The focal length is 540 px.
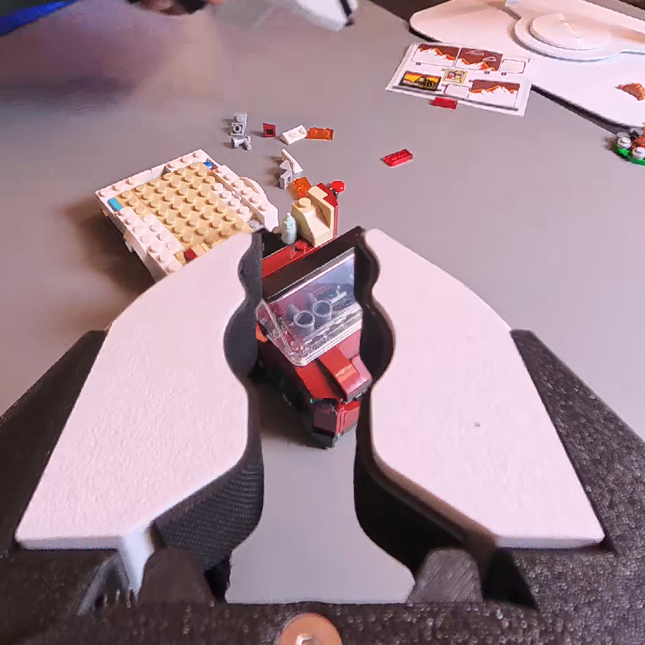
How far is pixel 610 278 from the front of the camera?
0.267 m

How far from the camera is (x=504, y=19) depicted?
0.446m

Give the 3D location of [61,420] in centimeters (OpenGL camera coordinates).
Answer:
(-3.8, -1.4, -7.8)

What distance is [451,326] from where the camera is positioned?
0.316 ft

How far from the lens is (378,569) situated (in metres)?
0.186

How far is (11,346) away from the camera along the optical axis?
23.7 centimetres

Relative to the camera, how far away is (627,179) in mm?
316

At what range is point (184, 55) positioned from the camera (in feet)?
1.344

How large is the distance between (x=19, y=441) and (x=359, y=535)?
5.53 inches

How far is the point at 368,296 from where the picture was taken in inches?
4.08

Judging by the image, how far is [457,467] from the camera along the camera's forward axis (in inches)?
2.89

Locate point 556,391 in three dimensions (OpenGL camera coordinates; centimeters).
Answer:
(3.6, -1.0, -8.5)

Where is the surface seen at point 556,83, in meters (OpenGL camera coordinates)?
(0.170, 0.174, -0.378)
